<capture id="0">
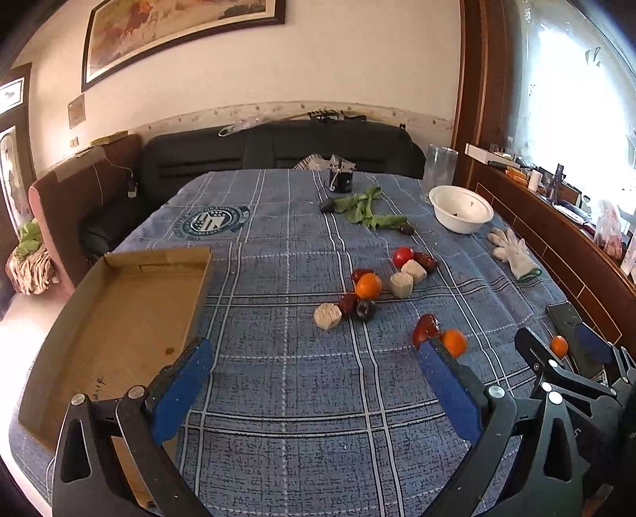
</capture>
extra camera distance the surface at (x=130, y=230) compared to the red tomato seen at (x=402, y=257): 76.5 centimetres.
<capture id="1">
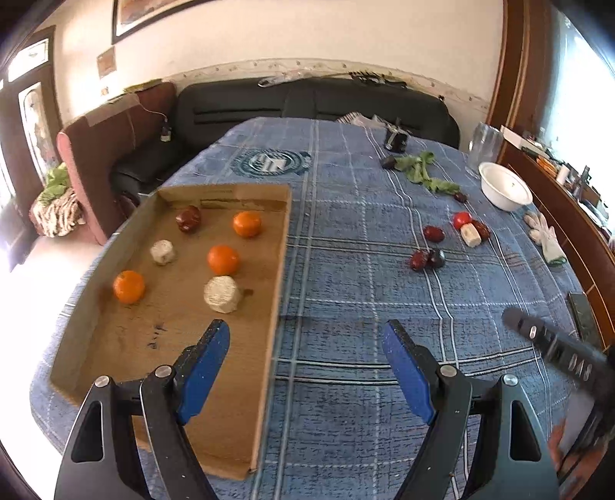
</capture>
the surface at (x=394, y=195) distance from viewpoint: 35.8 centimetres.
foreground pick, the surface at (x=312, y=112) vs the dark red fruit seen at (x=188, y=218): The dark red fruit seen at (x=188, y=218).
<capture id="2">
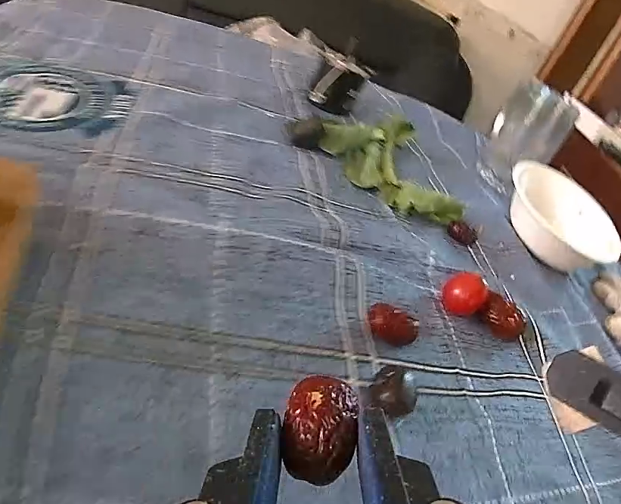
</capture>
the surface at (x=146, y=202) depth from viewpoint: 25.9 centimetres.
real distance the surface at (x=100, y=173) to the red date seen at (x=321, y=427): 23.3 centimetres.
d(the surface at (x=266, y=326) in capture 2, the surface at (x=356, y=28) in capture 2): 121.4 centimetres.
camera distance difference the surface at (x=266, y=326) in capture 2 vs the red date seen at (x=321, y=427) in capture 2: 12.4 centimetres.
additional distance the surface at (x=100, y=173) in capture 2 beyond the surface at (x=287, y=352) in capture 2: 4.7 centimetres.
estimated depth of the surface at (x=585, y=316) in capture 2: 39.7 centimetres.
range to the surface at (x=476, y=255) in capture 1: 28.2 centimetres.
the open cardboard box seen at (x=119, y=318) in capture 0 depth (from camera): 23.3 centimetres.
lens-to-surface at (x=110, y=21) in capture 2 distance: 48.3 centimetres.
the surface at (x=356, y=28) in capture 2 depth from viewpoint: 122.6 centimetres.
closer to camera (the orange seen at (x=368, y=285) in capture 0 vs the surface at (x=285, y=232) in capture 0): The orange seen at (x=368, y=285) in capture 0.
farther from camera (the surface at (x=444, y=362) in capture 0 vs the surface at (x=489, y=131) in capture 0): The surface at (x=489, y=131) in capture 0.
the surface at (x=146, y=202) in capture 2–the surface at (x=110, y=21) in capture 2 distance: 37.2 centimetres.
